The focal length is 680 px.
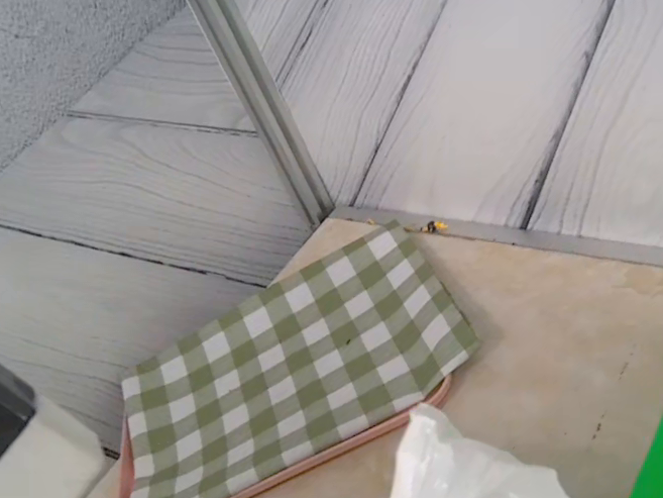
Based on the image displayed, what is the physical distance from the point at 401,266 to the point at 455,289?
5.9 centimetres

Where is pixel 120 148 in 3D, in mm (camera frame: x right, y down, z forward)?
(-188, -78, 673)

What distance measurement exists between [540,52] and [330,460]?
1.085ft

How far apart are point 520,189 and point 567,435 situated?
0.24m

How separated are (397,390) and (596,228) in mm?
223

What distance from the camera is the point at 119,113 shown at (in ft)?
2.20

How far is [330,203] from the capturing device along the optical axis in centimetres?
80.9

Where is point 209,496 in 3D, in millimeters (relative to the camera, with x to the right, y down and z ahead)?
(-93, 182, 519)

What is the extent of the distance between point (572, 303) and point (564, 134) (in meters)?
0.13

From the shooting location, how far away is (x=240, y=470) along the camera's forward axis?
0.52 m

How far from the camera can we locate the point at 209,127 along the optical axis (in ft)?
2.39

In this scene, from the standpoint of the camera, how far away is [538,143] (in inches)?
22.61

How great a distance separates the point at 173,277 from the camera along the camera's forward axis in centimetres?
71.3

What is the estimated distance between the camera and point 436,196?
69.2 centimetres

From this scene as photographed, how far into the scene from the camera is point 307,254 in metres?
0.74

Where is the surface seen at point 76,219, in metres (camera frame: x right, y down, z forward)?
(-0.224, -0.018, 0.650)

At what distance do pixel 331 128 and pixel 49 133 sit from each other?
0.26 meters

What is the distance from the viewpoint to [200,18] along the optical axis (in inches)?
27.49
